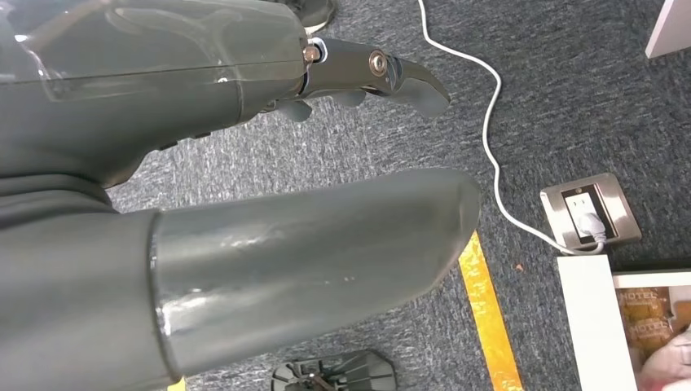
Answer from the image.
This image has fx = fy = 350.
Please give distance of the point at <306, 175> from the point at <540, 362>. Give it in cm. Around 53.5 cm, point to point.
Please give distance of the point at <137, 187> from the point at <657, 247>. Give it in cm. Around 105.2 cm, point to point.
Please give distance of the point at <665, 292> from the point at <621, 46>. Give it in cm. Around 42.4 cm, point to point.
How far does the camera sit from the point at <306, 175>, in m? Roughly 0.736 m.
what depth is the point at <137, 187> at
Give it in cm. Its depth is about 85.0 cm.
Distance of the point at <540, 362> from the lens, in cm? Roughly 56.2 cm from the viewpoint.
